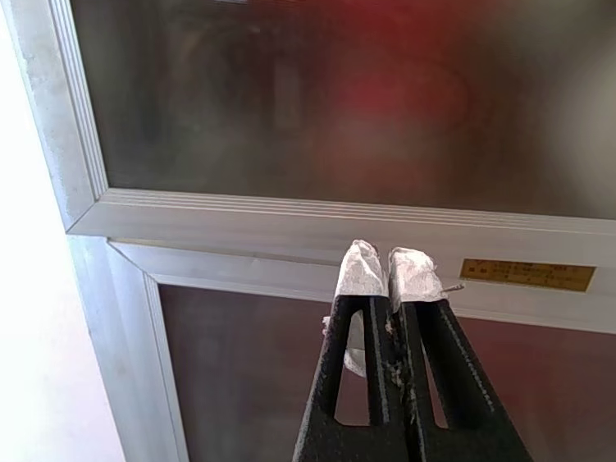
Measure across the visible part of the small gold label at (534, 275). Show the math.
Actual size ≈ 9.0 cm
Opposite edges: (460, 271), (591, 279)
Size in pixels = √((591 - 460)² + (279 - 271)²) = 131 px
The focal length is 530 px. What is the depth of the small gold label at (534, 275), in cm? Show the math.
Depth = focal length × actual size / size in pixels = 530 × 9.0 / 131 = 36.4 cm
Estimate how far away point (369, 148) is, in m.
0.342
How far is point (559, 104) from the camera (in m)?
0.314
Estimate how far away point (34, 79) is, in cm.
32.0
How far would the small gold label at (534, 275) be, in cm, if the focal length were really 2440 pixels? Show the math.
Depth = focal length × actual size / size in pixels = 2440 × 9.0 / 131 = 167.6 cm
